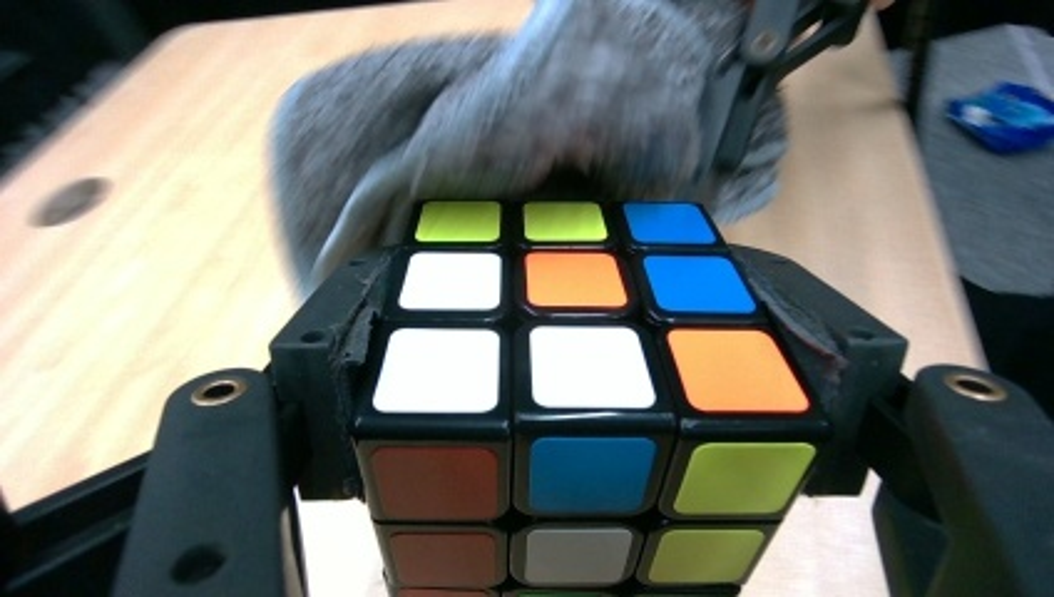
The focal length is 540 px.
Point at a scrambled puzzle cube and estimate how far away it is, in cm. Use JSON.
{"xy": [565, 361], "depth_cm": 7.3}
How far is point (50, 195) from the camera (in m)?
0.384
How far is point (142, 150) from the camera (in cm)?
40.0
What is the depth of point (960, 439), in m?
0.059
